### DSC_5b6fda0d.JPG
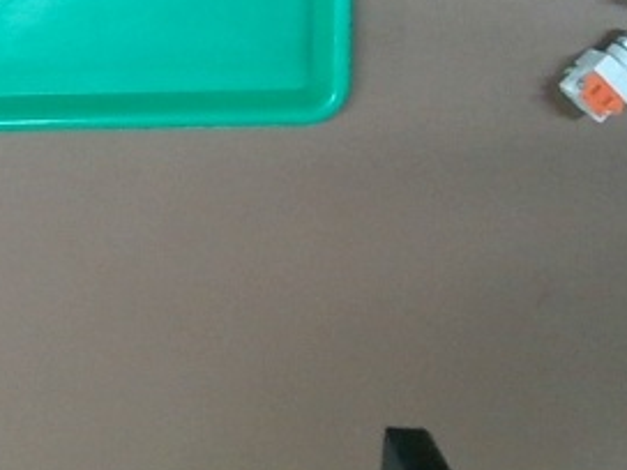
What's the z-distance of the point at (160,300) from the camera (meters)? About 0.670 metres
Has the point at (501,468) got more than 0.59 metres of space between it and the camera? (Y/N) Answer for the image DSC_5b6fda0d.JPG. Y
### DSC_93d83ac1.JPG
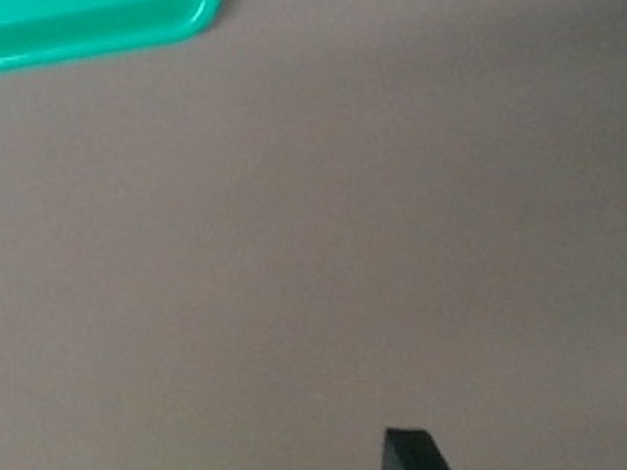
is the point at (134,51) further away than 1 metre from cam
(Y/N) N
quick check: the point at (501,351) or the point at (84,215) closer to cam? The point at (84,215)
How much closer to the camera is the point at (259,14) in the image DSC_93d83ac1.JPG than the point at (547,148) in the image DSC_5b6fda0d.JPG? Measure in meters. 0.196 metres
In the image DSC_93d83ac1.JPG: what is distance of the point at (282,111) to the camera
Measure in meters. About 0.507 metres
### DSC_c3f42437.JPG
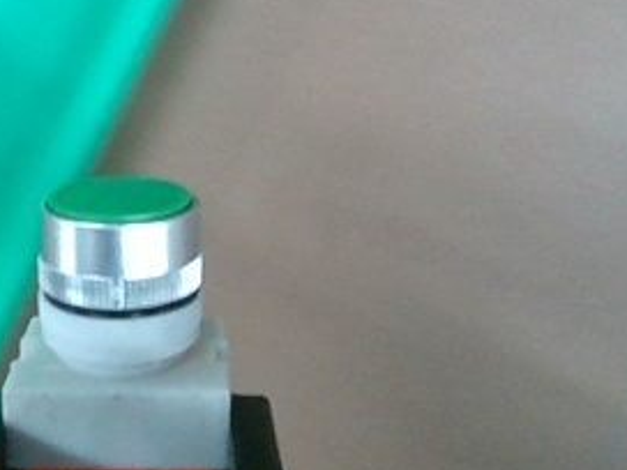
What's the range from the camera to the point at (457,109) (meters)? About 0.296 metres
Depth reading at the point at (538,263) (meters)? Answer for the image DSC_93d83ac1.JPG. About 0.574 metres
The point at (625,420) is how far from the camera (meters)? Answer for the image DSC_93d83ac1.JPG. About 0.637 metres
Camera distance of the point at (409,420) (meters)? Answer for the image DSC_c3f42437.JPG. About 0.326 metres
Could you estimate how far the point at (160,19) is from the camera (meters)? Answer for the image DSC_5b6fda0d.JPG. About 0.600 metres
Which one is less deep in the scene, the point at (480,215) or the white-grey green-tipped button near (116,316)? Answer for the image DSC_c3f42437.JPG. The white-grey green-tipped button near (116,316)
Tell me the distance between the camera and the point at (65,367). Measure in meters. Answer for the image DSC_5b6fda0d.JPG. About 0.678 metres
